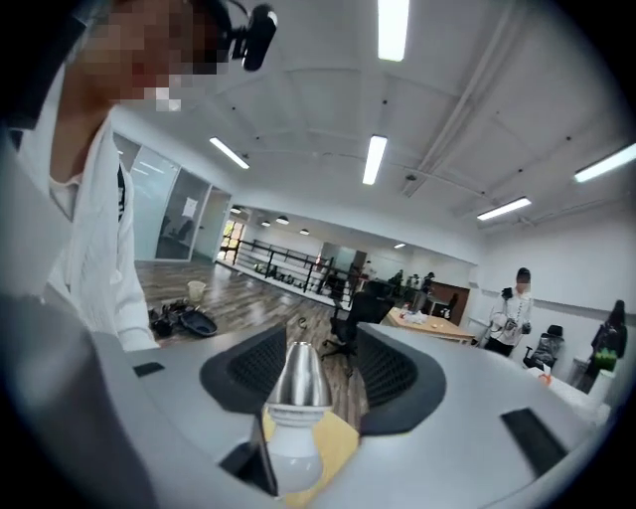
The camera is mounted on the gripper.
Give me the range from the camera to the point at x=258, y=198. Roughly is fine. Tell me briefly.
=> Roughly 4.7 metres.
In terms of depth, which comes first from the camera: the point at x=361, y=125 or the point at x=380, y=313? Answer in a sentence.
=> The point at x=380, y=313 is closest.
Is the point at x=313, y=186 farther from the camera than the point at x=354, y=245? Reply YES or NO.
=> NO
